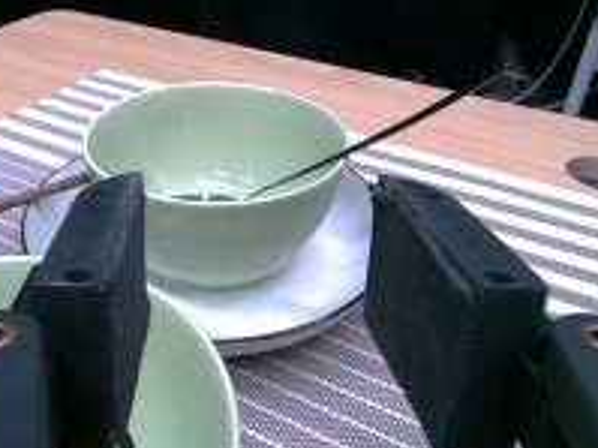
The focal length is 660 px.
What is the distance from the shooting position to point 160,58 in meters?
0.573

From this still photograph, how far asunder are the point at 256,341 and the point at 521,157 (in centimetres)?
28.2

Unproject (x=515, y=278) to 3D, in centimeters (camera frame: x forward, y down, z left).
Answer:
(7.8, 0.6, -2.4)

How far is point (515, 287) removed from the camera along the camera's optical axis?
3.02 inches

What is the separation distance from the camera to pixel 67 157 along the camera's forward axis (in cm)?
41.2

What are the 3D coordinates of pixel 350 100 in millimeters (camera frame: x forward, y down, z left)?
(520, -97, -38)

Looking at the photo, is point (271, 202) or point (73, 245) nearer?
point (73, 245)

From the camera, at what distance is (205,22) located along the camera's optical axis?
1.496m

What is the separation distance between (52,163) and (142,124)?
0.363 feet

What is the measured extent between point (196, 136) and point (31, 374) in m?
0.296

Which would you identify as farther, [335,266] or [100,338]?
[335,266]

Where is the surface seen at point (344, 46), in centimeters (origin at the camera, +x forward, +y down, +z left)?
(188.6, -50.6, -12.2)

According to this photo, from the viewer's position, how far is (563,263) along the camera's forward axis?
363 mm

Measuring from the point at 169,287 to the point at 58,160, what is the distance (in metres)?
0.158

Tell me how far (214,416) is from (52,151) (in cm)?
31.1

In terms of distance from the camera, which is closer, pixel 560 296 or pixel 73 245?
pixel 73 245

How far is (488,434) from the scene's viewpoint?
0.082 metres

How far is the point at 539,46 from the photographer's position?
6.612 feet

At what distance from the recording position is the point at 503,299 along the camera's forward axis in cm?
7.6

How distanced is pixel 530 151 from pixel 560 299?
16.2 centimetres

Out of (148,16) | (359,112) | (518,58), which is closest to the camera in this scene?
(359,112)

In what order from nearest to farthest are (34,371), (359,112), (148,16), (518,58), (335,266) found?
(34,371) < (335,266) < (359,112) < (148,16) < (518,58)

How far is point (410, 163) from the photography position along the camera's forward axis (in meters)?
0.443
